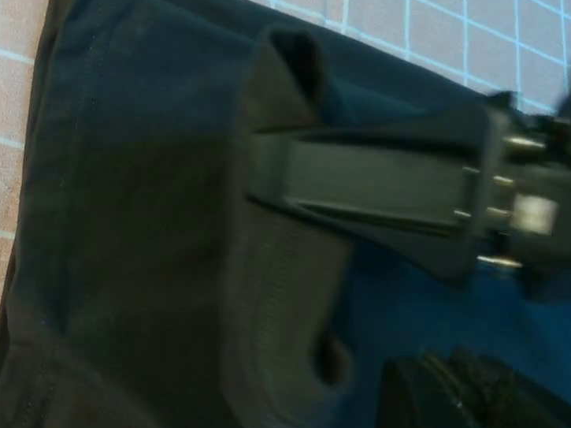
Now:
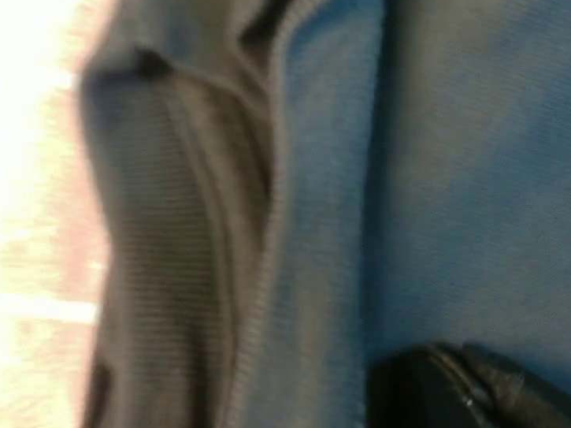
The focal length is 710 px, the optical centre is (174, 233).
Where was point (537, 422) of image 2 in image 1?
on the gripper
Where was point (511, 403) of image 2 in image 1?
on the gripper
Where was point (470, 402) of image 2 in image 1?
on the gripper
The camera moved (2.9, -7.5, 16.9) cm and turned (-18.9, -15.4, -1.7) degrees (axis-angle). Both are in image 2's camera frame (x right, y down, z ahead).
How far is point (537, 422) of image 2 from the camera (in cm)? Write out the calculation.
In image 1: it moves with the camera, so can't triangulate
Estimated depth ≈ 9.6 cm
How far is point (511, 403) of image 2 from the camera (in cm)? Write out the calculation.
In image 1: it moves with the camera, so can't triangulate
Estimated depth ≈ 10.0 cm
